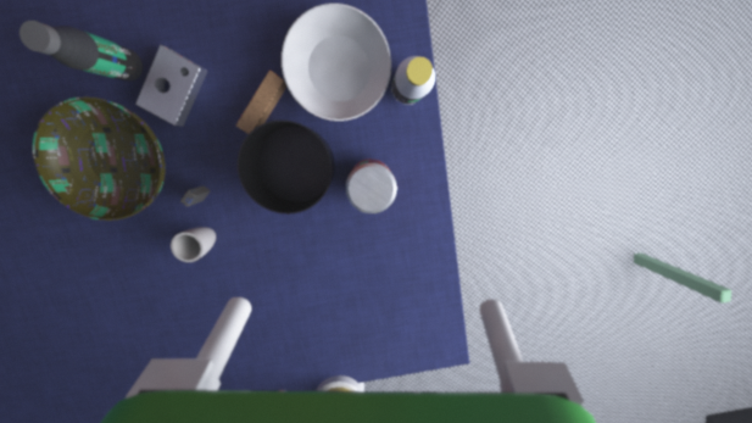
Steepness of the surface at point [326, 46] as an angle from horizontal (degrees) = 1
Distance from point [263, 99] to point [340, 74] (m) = 0.12
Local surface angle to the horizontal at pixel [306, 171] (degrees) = 0
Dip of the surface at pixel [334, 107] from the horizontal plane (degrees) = 48
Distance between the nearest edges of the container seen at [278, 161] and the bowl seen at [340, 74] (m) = 0.02
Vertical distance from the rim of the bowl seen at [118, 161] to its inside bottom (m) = 0.04
